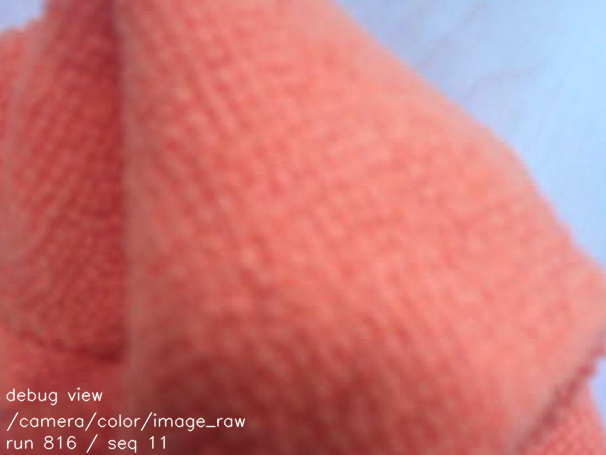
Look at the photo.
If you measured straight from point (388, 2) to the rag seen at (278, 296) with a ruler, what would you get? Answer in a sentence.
The distance of point (388, 2) from the rag seen at (278, 296) is about 0.08 m.

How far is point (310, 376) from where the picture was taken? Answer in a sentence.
Point (310, 376) appears at a camera distance of 0.06 m.

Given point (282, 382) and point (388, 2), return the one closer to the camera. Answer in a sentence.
Between point (282, 382) and point (388, 2), the one closer to the camera is point (282, 382).

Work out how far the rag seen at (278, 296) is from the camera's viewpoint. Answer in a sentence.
The estimated depth of the rag seen at (278, 296) from the camera is 0.06 m.

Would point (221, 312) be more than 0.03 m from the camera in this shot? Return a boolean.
True

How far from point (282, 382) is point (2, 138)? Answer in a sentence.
In the real scene, point (2, 138) and point (282, 382) are separated by 0.05 m, point to point.

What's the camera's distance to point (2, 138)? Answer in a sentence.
Along the camera's viewing axis, point (2, 138) is 0.08 m out.

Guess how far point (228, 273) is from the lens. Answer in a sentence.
Relative to the camera, point (228, 273) sits at a depth of 0.06 m.

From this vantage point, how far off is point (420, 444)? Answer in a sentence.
From the viewpoint of this photo, point (420, 444) is 0.06 m away.

